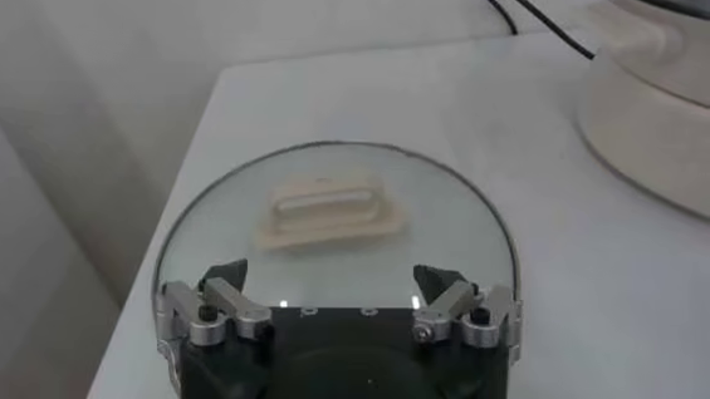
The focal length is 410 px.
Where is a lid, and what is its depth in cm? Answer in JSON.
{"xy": [378, 213], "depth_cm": 31.1}
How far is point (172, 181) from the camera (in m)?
0.757
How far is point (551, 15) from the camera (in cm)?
61.1
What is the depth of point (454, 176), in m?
0.385
